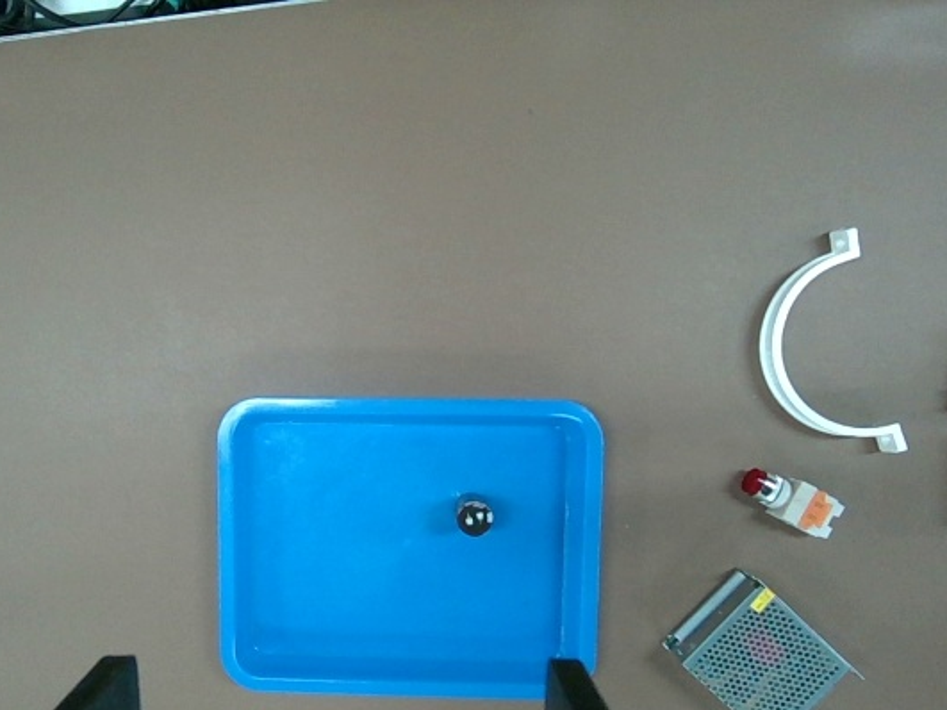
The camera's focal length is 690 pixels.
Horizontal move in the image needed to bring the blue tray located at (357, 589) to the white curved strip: right.
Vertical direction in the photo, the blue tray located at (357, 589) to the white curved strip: up.
